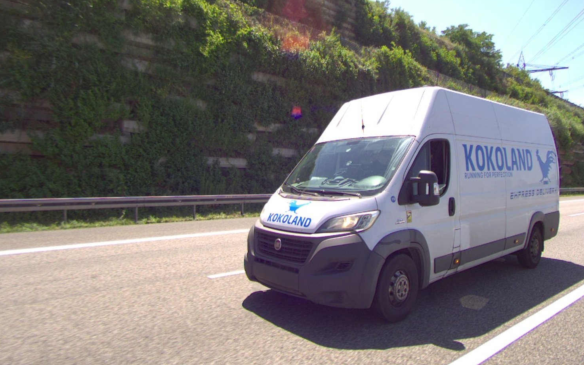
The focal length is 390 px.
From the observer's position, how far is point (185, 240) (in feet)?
29.6

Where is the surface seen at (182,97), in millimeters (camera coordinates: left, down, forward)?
(4694, -3522, 16978)

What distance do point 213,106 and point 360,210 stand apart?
47.9ft

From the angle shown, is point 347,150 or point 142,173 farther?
point 142,173

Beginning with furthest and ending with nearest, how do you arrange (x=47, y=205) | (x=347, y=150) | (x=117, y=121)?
(x=117, y=121)
(x=47, y=205)
(x=347, y=150)

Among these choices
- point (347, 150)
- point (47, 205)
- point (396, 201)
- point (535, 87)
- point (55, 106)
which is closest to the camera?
point (396, 201)

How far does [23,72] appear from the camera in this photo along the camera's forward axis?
1313cm

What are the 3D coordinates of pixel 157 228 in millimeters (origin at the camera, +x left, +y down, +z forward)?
(3634, 1208, 10728)

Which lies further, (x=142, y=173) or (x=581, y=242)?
(x=142, y=173)

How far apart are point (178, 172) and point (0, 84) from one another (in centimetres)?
645

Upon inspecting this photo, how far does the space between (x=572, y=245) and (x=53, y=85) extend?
15979 mm

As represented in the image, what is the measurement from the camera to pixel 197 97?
17.5 meters

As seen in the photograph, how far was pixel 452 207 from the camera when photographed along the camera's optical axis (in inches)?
187

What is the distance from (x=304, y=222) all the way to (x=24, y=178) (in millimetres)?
11732

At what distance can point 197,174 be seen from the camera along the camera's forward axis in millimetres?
16568

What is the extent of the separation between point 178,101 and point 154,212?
495cm

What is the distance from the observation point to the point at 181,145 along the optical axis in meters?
16.3

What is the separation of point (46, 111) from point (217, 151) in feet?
21.9

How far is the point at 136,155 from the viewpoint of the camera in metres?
15.3

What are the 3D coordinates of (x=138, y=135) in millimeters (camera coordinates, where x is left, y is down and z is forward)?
(5936, -1757, 15327)

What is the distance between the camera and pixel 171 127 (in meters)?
16.1

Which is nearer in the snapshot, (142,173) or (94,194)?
(94,194)

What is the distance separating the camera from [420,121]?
5089mm
